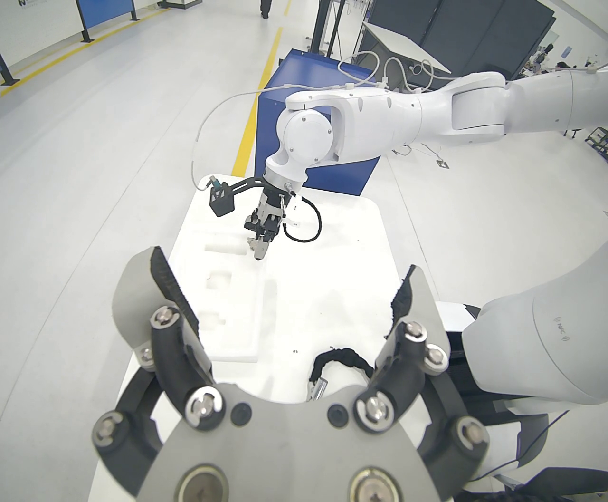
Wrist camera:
Q1. Okay, the spot at pixel (115, 98) versus the spot at pixel (344, 313): which one's closer to the camera? Return JSON.
A1. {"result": "spot at pixel (344, 313)"}

Q2. Estimate how far from the lens the spot at pixel (97, 32) is. (Unit: m) No need to be exact. Return JSON.
A2. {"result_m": 2.9}

Q3. How far does the camera sit from the spot at pixel (81, 212)? (Unit: m) No need to be exact. Return JSON.
A3. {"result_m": 1.3}

